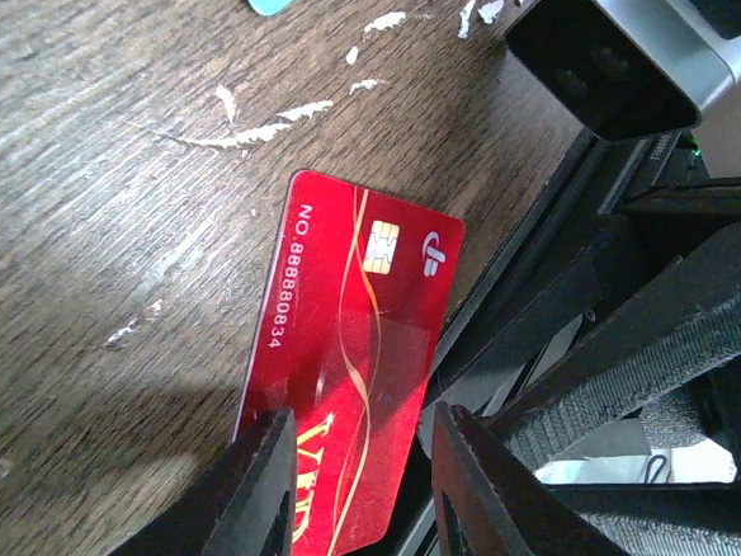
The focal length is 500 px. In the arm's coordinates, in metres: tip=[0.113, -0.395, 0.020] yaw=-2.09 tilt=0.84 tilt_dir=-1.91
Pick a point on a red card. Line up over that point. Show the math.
Red card: at (354, 305)
Going straight down, the gripper lands at: (317, 409)
Offset right in the image ≈ 0.011 m
Offset up in the image ≈ 0.020 m
Image right, in the arm's axes = (cos(yaw), sin(yaw)) = (cos(-2.09), sin(-2.09)) = (-0.496, -0.868)
Image up, in the arm's axes = (-sin(yaw), cos(yaw)) = (0.868, -0.496)
Move = offset right × image right + offset up × image up = 0.011 × (-0.496, -0.868) + 0.020 × (0.868, -0.496) = (0.012, -0.019) m
New position = tip + move = (0.113, -0.395) + (0.012, -0.019) = (0.125, -0.414) m
Length of the move = √(0.012² + (-0.019)²) = 0.022 m
Lined up to begin with (within 0.02 m)? 0.022 ≥ 0.02, so no
